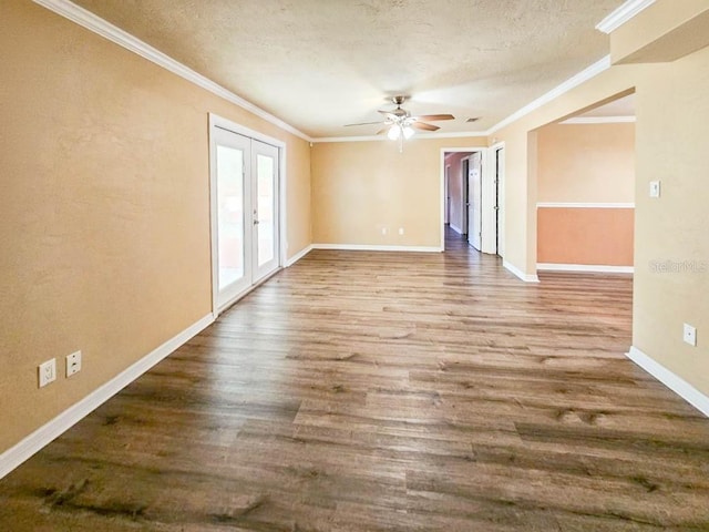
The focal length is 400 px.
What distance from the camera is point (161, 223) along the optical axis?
320cm

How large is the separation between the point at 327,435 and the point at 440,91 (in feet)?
12.8

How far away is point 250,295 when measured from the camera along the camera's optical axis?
5.17 meters

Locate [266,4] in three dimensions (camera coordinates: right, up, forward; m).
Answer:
(-0.53, 1.58, 2.43)

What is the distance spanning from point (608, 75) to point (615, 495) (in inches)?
130

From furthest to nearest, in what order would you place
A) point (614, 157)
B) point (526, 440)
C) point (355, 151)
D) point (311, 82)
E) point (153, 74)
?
point (355, 151), point (614, 157), point (311, 82), point (153, 74), point (526, 440)

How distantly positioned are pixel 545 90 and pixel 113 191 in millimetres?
4482

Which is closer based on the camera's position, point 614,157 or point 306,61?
point 306,61

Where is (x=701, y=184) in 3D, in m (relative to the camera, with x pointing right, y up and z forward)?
(2.06, 0.48, 2.39)

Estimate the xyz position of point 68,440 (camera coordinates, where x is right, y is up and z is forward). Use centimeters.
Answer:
(-152, -93, 214)

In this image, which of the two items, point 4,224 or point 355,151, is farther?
point 355,151

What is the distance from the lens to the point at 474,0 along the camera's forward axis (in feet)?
7.93

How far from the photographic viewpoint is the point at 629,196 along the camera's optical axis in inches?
246

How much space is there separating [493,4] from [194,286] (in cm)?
323

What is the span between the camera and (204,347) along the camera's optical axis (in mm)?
3441

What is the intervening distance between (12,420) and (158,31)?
249cm

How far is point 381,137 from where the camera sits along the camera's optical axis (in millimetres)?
8328

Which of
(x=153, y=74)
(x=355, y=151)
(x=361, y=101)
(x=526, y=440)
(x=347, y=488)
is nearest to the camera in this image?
(x=347, y=488)

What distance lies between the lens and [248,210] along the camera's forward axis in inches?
206

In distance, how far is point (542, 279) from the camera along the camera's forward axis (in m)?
5.89

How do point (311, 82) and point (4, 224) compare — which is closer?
point (4, 224)

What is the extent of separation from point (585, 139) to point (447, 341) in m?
4.71

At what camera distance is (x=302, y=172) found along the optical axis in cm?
811
